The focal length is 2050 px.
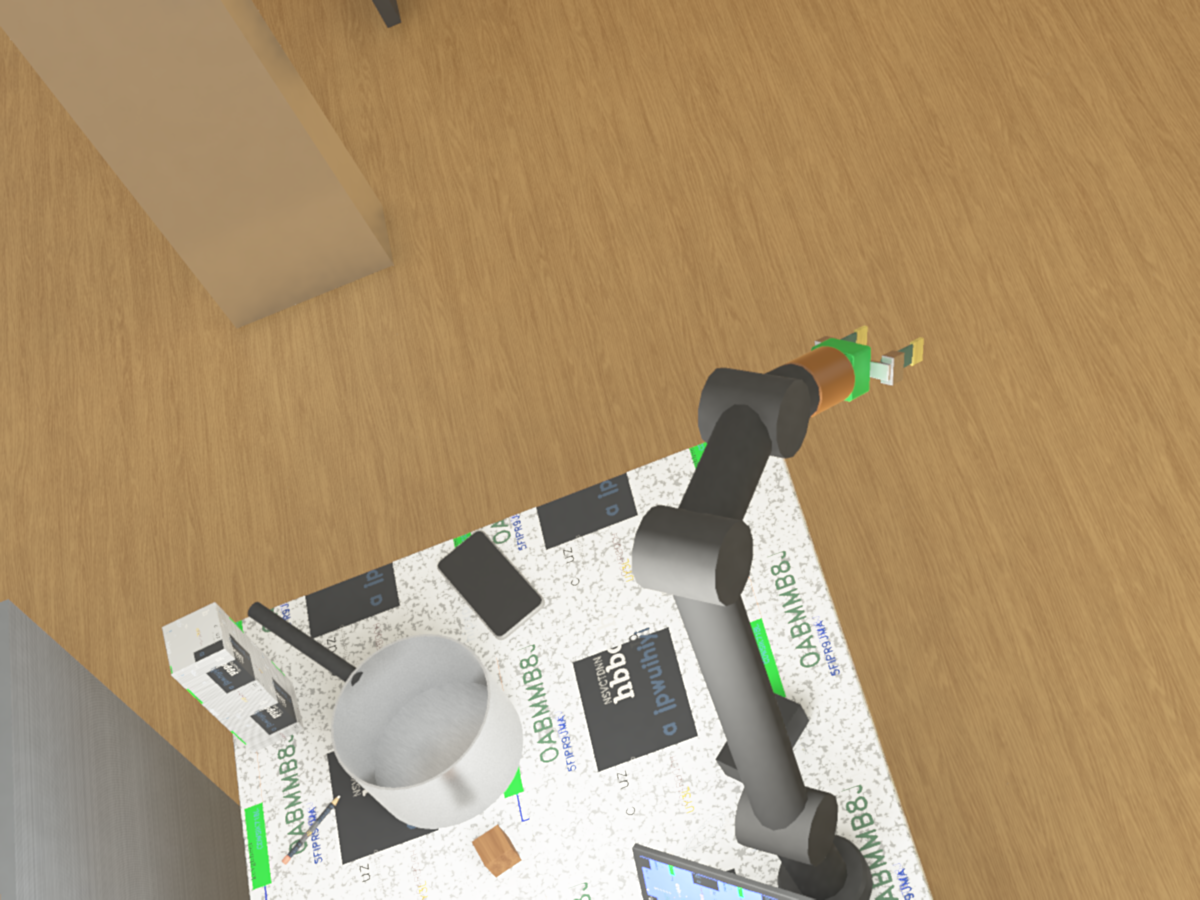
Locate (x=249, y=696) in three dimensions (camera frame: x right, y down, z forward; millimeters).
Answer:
(-421, 296, 2458)

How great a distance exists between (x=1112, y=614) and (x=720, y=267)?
98.6 centimetres

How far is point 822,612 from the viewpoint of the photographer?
238.9cm

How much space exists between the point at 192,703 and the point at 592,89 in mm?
1398

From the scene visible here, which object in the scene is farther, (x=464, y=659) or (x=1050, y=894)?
(x=1050, y=894)

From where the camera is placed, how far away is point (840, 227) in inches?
139.27

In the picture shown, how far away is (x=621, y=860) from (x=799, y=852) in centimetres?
33.0

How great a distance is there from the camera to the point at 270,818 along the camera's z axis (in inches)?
97.80

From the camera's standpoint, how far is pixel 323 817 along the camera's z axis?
245.3 cm

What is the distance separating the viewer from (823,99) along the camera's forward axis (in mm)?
3720

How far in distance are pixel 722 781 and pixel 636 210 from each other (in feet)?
5.343

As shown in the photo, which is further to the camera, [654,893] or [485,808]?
[485,808]

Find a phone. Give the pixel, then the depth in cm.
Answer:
(491,585), 255.9 cm

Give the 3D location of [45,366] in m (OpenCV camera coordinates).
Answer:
(-1.087, -0.164, 4.014)

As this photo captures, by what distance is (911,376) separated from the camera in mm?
3312

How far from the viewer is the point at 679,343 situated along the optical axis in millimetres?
3512

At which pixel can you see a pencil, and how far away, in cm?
(309, 831), 244.6 cm

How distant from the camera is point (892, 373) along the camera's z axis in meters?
2.016

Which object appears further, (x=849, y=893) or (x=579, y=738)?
(x=579, y=738)
